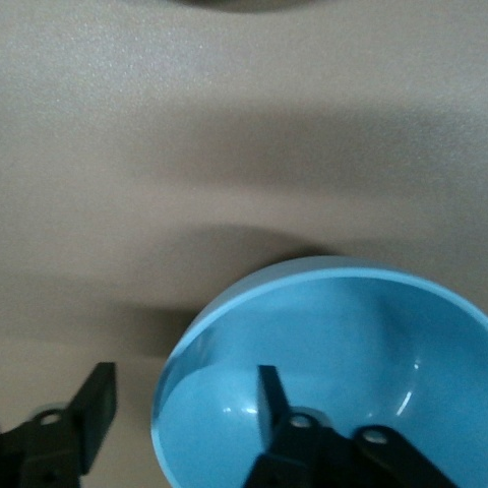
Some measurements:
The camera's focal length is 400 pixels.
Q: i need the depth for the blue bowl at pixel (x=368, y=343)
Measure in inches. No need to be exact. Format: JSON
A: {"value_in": 7}
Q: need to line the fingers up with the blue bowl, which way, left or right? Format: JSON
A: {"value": "right"}
